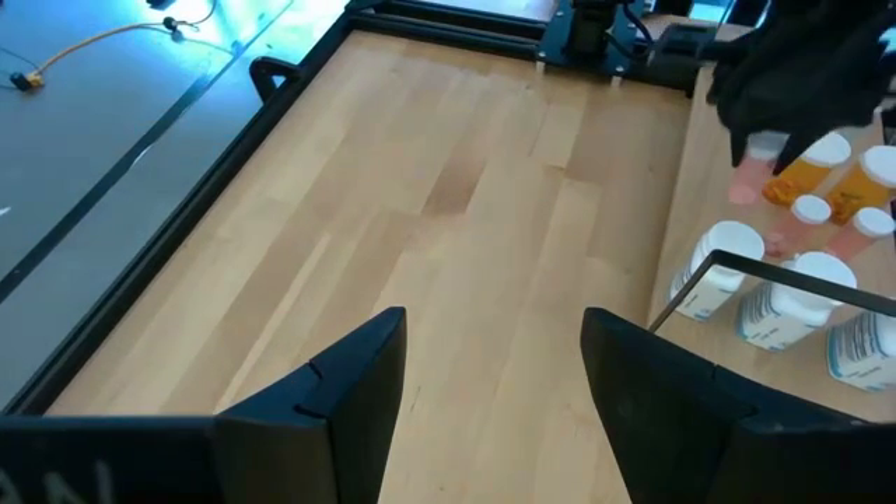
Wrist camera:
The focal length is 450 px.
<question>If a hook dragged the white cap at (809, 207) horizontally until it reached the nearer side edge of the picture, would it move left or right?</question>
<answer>Right.</answer>
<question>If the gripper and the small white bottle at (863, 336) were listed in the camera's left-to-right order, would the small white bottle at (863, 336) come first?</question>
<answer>No.</answer>
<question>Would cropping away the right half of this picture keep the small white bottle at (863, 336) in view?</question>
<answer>No.</answer>
